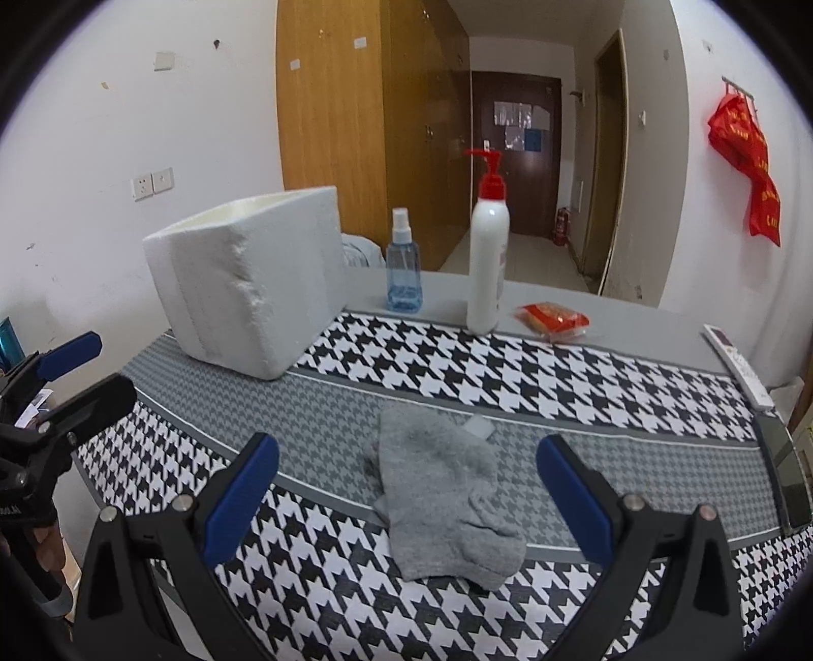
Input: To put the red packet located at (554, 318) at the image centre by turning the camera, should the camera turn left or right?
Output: right
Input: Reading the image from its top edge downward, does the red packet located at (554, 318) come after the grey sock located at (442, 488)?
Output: no
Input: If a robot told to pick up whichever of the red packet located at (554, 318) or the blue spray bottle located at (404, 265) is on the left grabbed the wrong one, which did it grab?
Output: the red packet
